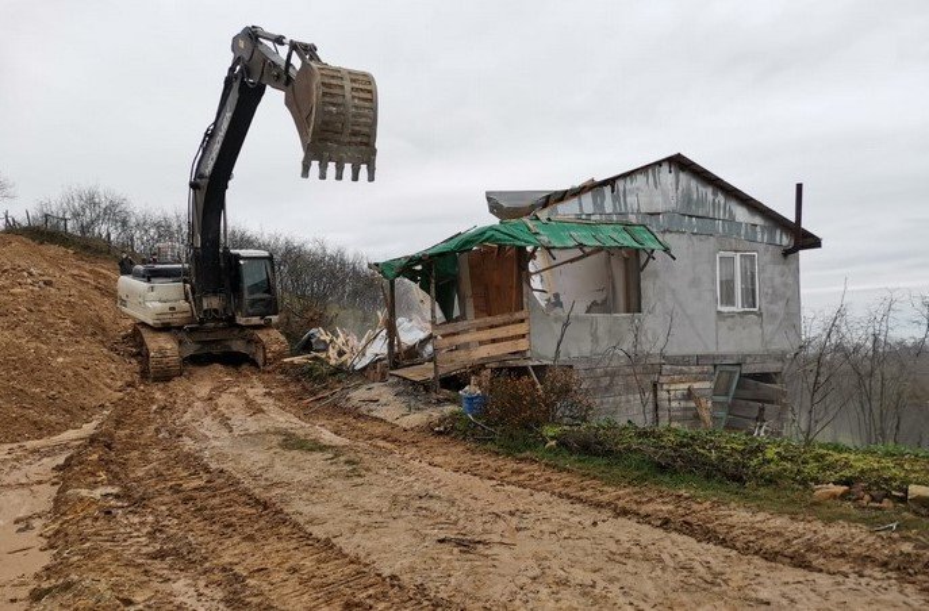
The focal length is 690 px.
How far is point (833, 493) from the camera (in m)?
6.111
